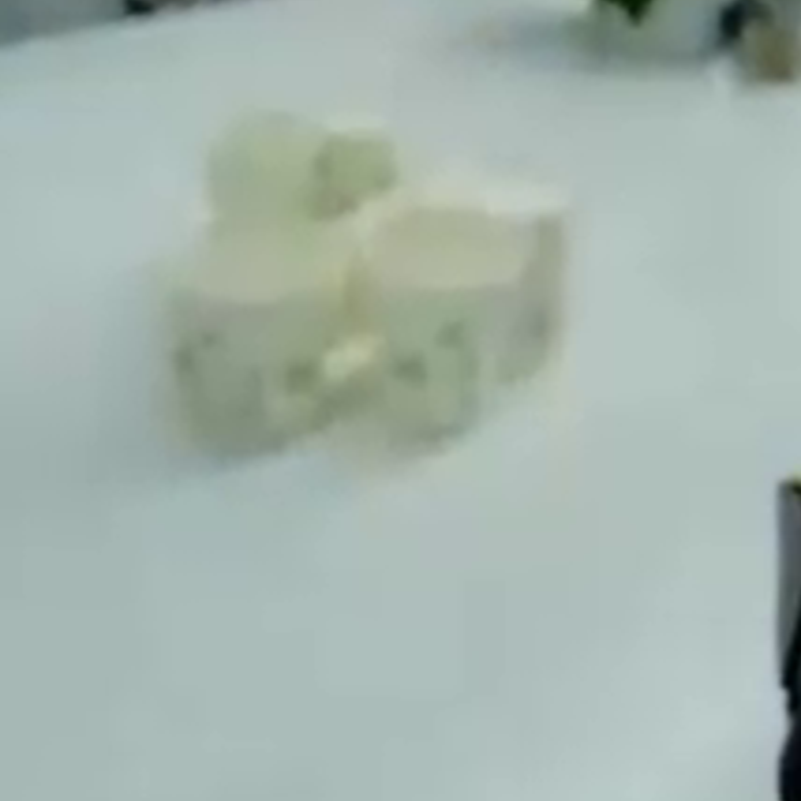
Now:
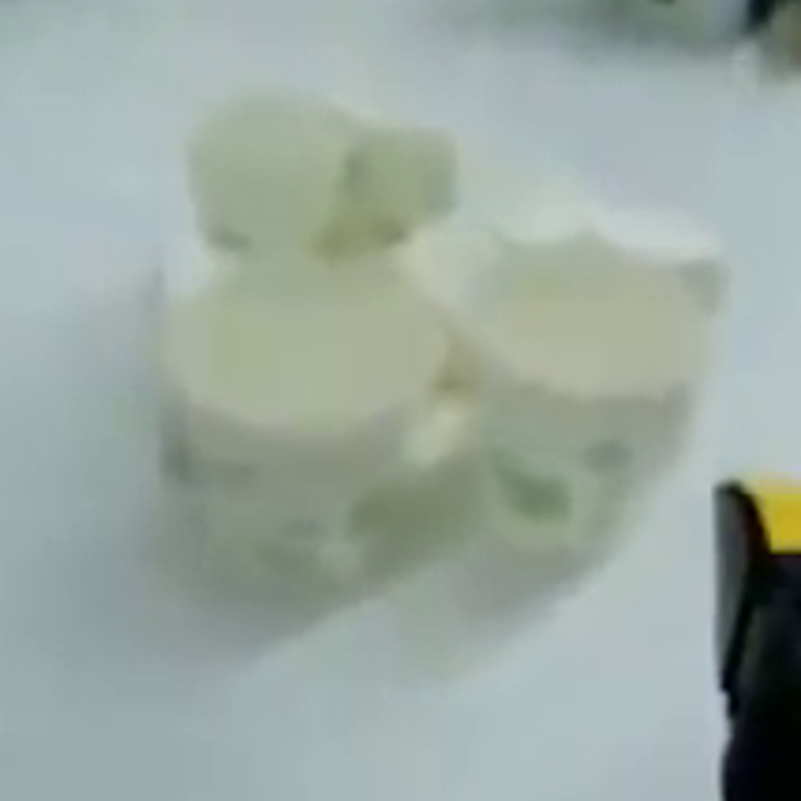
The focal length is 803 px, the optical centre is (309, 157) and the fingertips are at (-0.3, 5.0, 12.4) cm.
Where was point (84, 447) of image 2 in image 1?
[107, 419]
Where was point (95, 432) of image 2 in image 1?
[118, 407]
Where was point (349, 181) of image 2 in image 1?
[319, 169]
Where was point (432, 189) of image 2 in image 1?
[379, 172]
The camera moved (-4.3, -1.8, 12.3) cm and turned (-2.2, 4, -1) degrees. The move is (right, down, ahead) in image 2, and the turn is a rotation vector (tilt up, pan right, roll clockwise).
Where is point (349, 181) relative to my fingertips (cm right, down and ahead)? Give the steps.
In image 1: (319, 169)
Lens distortion: small
With the camera's turn undone = (319, 169) rotated by (2.2, -4, 1) degrees = (263, 138)
Parallax in x = 263 - 349 = -86 px
Pixels from centre = 263 - 309 = -46 px
Depth = (focal length * move right - pixels from centre * move ahead) / parallax = (803 * (-4.3) - (-46) * 12.3) / (-86) = (-3452.9 - (-565.8)) / (-86) = -2887.1 / (-86) = 33.6 cm
Right of the camera = (x - centre x) * depth / focal length = (349 - 309) * 33.6 / 803 = 1.7 cm
Down from the camera = (y - centre y) * depth / focal length = (181 - 157) * 33.6 / 803 = 1.0 cm
Offset = (right, down, depth) - fingertips = (1.7, 1.0, 33.6) - (-0.3, 5.0, 12.4) = (2.0, -4.0, 21.2) cm
Would closing now pinch that exact spot? no
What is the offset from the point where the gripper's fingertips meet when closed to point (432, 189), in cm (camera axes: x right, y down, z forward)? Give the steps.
In image 1: (379, 172)
Lens distortion: small
With the camera's turn undone = (379, 172) rotated by (2.2, -4, 1) degrees = (323, 142)
Parallax in x = 323 - 432 = -109 px
Pixels from centre = 323 - 309 = 14 px
Depth = (focal length * move right - pixels from centre * move ahead) / parallax = (803 * (-4.3) - 14 * 12.3) / (-109) = (-3452.9 - 172.2) / (-109) = -3625.1 / (-109) = 33.3 cm
Right of the camera = (x - centre x) * depth / focal length = (432 - 309) * 33.3 / 803 = 5.1 cm
Down from the camera = (y - centre y) * depth / focal length = (189 - 157) * 33.3 / 803 = 1.3 cm
Offset = (right, down, depth) - fingertips = (5.1, 1.3, 33.3) - (-0.3, 5.0, 12.4) = (5.4, -3.7, 20.9) cm
Would closing now pinch that exact spot? no
